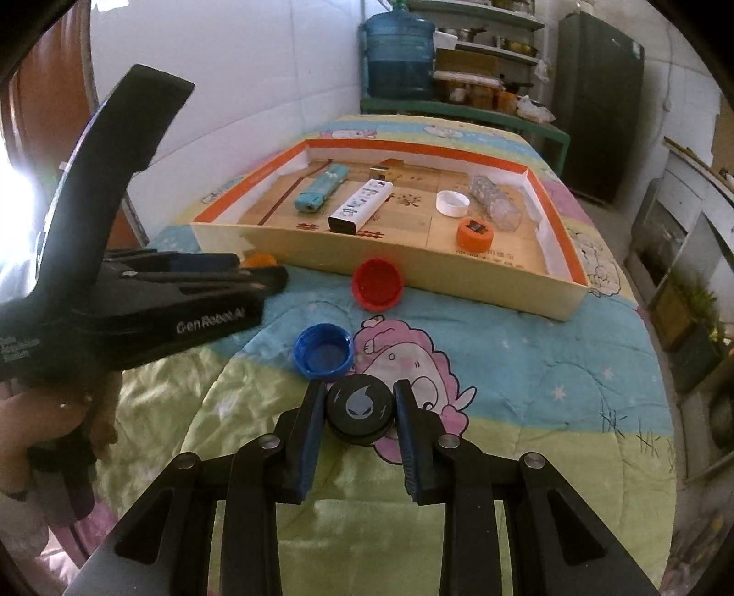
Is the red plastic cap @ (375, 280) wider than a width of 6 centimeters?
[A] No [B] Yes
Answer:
A
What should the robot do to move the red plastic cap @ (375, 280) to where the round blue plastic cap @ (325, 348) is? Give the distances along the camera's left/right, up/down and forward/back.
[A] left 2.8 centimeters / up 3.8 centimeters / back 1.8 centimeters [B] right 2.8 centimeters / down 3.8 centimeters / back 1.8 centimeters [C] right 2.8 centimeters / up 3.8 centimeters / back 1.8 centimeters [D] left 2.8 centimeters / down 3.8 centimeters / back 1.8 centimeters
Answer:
D
